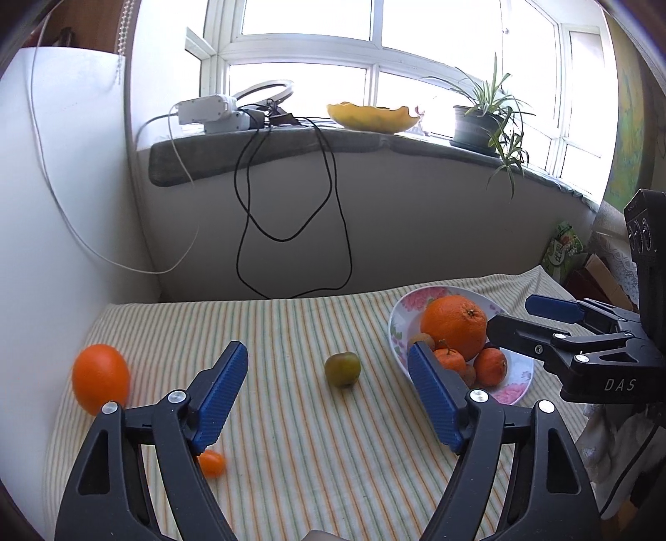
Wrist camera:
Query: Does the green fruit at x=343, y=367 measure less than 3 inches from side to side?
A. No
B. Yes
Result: B. Yes
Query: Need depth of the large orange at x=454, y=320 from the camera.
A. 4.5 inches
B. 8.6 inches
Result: B. 8.6 inches
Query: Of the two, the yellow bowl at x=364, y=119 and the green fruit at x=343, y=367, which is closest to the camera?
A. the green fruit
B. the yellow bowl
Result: A. the green fruit
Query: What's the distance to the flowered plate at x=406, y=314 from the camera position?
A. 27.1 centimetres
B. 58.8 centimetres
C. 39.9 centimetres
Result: A. 27.1 centimetres
